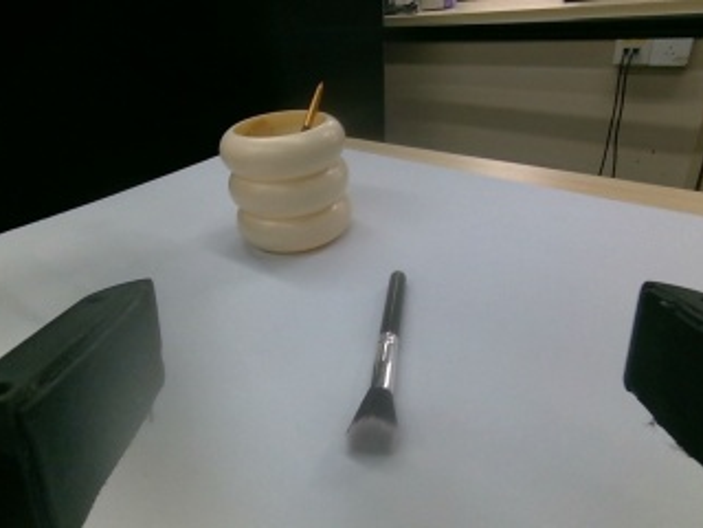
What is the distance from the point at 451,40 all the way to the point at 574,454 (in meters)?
1.216

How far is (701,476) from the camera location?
0.653 feet

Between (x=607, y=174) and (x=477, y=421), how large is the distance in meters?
1.451

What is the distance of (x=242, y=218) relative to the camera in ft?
1.325

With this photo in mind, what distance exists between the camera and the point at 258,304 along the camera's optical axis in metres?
0.342

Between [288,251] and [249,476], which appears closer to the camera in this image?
[249,476]

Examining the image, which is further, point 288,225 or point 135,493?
point 288,225

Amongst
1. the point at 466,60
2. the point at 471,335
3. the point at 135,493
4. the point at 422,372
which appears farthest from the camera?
the point at 466,60

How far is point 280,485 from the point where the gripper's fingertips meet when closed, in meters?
0.147

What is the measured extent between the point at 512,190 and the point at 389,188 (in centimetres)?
12.3

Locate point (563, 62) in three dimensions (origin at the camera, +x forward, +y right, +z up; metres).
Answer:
(1.381, 0.616, 0.585)

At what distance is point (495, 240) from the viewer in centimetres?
38.8

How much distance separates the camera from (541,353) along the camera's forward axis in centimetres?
27.1

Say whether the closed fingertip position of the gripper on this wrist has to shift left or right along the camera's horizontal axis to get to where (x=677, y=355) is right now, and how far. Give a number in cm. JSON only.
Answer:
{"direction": "right", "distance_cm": 4.3}

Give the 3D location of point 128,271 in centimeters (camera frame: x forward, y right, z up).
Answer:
(40.5, -19.0, -0.6)

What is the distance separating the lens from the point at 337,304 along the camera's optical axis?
33.3cm

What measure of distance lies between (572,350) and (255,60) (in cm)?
107.0

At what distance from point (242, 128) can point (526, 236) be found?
25.1cm

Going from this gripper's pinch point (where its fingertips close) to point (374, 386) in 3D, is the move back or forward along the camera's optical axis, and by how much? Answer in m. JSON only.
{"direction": "forward", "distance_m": 0.138}

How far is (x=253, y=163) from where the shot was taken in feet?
1.172

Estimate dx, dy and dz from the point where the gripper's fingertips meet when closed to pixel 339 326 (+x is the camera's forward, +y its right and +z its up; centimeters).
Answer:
(19.9, -1.6, -3.4)

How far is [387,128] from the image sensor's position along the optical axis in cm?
185.2

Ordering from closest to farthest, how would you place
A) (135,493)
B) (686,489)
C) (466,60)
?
1. (686,489)
2. (135,493)
3. (466,60)

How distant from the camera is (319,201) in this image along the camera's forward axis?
1.252 ft

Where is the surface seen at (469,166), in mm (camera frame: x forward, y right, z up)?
(593, 146, 121)

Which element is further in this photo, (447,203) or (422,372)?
(447,203)

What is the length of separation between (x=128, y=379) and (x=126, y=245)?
417 mm
